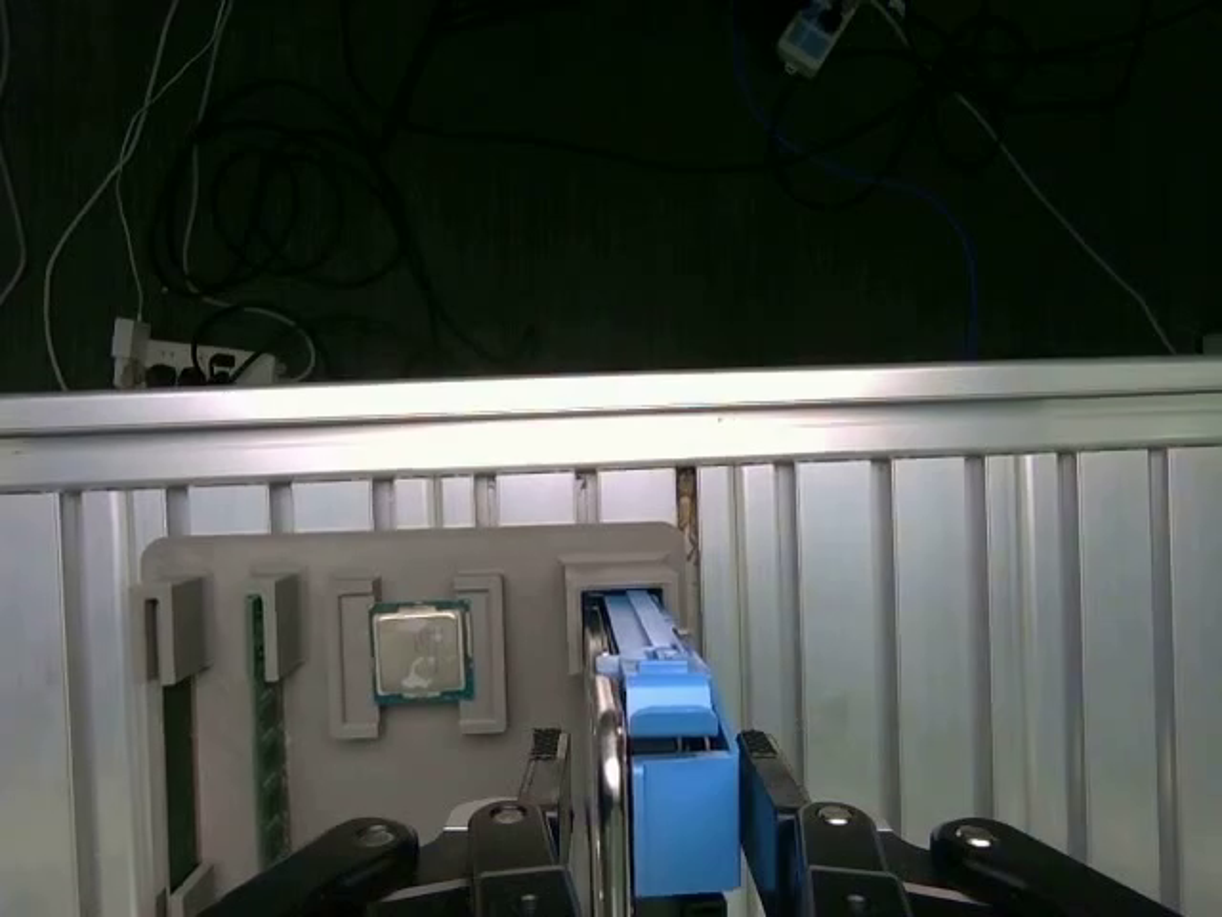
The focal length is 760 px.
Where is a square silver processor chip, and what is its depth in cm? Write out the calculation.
Position in the image: (417, 639)
Edge pixels: (417, 606), (422, 697)
Apparent size = √((422 - 417)² + (697 - 606)²) = 91 px
Physical size ≈ 3.4 cm
Depth = focal length · physical size / apparent size = 760 · 3.4 / 91 = 28.4 cm
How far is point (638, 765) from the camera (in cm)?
13.9
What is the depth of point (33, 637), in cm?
28.5
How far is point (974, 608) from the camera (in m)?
0.306
